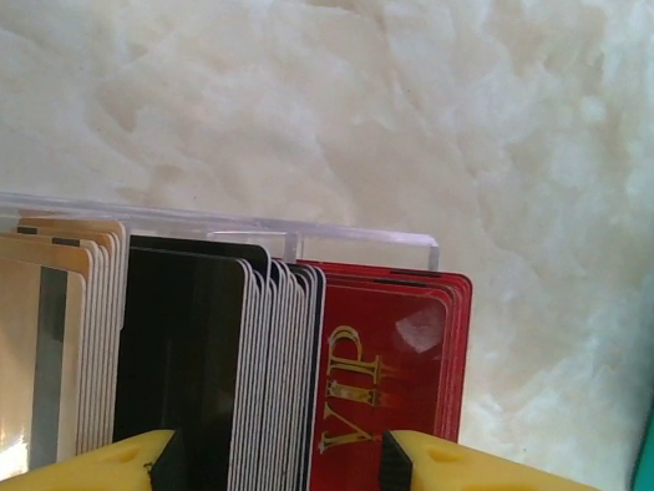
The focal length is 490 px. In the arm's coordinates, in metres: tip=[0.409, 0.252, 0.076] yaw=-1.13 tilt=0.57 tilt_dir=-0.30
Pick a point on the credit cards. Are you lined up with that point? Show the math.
Credit cards: at (282, 376)
Where the gripper would land: (285, 454)
Gap right in the image ≈ -0.002 m
Gap up in the image ≈ 0.017 m
Image right, in the arm's axes = (cos(yaw), sin(yaw)) = (cos(-1.13), sin(-1.13)) = (0.427, -0.904)
Image up, in the arm's axes = (-sin(yaw), cos(yaw)) = (0.904, 0.427)
Move = gap right * image right + gap up * image up = -0.002 * (0.427, -0.904) + 0.017 * (0.904, 0.427) = (0.015, 0.009) m
Target = tip + move = (0.409, 0.252) + (0.015, 0.009) = (0.424, 0.261) m
Distance to move = sqrt(0.015^2 + 0.009^2) = 0.017 m
Lined up (within 0.02 m)? 0.017 < 0.02, so yes
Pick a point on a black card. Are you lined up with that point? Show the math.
Black card: at (182, 364)
Where the gripper would land: (285, 454)
Gap right in the image ≈ -0.018 m
Gap up in the image ≈ 0.018 m
Image right, in the arm's axes = (cos(yaw), sin(yaw)) = (cos(-1.13), sin(-1.13)) = (0.427, -0.904)
Image up, in the arm's axes = (-sin(yaw), cos(yaw)) = (0.904, 0.427)
Move = gap right * image right + gap up * image up = -0.018 * (0.427, -0.904) + 0.018 * (0.904, 0.427) = (0.009, 0.024) m
Target = tip + move = (0.409, 0.252) + (0.009, 0.024) = (0.418, 0.276) m
Distance to move = sqrt(0.009^2 + 0.024^2) = 0.026 m
Lined up (within 0.02 m)? 0.026 >= 0.02, so no
